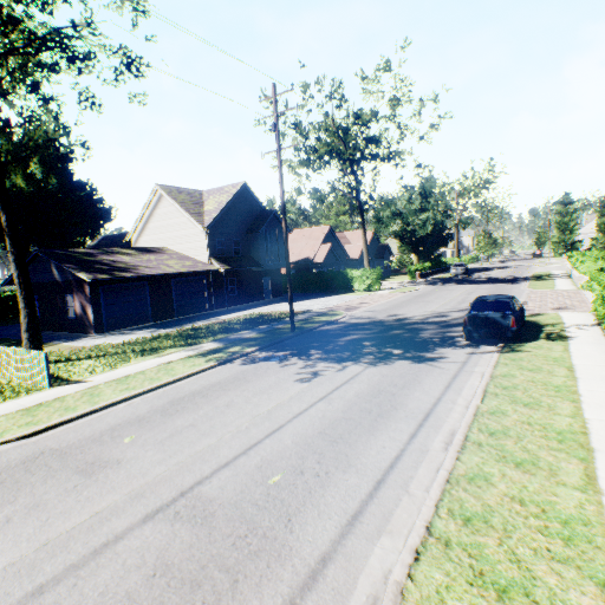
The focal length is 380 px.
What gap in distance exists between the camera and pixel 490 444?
683 centimetres

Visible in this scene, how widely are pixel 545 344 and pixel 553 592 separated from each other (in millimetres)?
11040

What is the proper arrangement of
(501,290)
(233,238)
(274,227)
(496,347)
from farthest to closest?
(274,227) > (233,238) > (501,290) > (496,347)

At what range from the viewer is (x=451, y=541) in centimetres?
468

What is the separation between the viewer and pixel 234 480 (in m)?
6.54

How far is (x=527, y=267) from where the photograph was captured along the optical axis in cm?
5617

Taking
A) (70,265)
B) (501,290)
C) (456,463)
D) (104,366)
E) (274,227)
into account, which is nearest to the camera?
(456,463)

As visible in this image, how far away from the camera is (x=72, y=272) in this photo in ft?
79.7

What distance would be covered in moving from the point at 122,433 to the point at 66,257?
2099 centimetres

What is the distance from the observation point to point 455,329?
17256 mm

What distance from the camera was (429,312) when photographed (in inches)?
878

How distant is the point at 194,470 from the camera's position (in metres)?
6.94

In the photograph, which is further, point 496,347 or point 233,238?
point 233,238

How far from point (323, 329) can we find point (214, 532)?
14799 mm

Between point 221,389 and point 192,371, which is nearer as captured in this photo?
point 221,389

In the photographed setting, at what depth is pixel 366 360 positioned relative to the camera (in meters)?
13.2

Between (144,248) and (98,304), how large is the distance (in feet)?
30.4

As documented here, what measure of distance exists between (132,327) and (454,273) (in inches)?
1605

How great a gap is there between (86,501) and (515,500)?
21.5 ft

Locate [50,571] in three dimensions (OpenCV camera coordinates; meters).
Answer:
(-3.15, 3.35, 4.83)

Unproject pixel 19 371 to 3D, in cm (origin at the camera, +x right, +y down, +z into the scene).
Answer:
(-1016, 246, 1369)

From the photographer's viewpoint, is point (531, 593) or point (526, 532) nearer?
point (531, 593)

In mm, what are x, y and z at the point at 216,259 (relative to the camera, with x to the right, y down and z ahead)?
(-7279, -3713, 32052)
